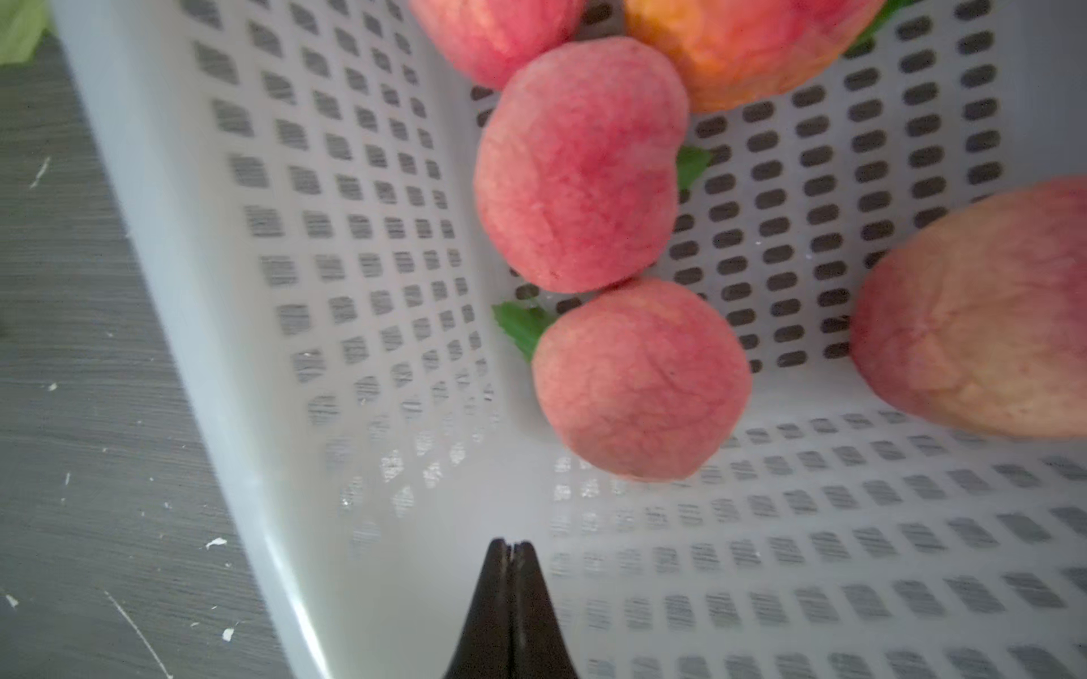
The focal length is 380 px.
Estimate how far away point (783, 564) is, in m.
0.109
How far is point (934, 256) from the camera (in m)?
0.105
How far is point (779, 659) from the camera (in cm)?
9.3
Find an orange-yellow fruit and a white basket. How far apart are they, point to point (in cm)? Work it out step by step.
Orange-yellow fruit: at (968, 340), depth ≈ 9.3 cm
White basket: at (869, 543), depth ≈ 10.7 cm
Offset across the image ≈ 5.4 cm
Depth offset = 10.7 - 9.3 = 1.4 cm
Distance = √(offset across the image² + depth offset²) = √(5.4² + 1.4²) = 5.6 cm
